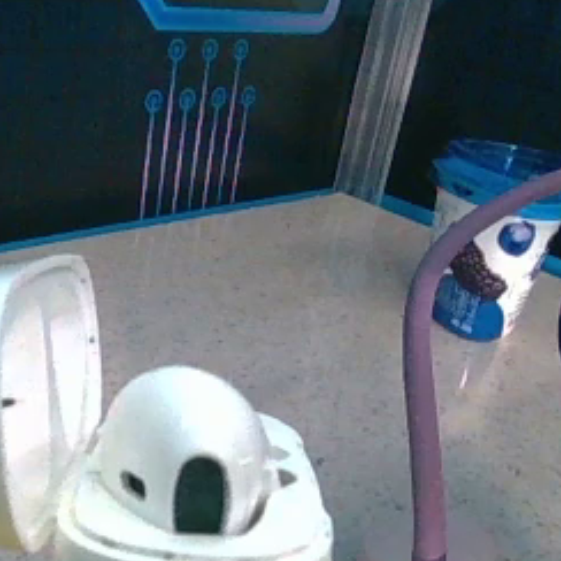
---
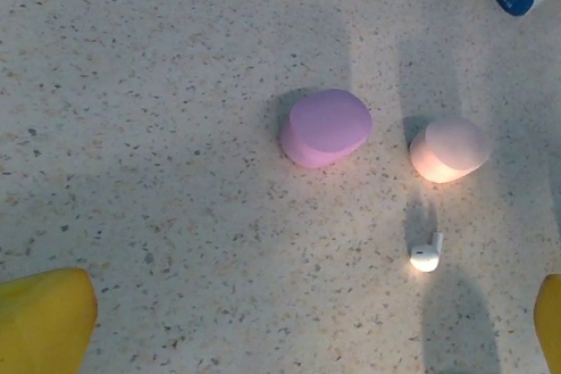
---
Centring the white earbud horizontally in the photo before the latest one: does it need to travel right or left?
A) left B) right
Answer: B)
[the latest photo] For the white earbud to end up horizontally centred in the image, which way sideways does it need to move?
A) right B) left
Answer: B)
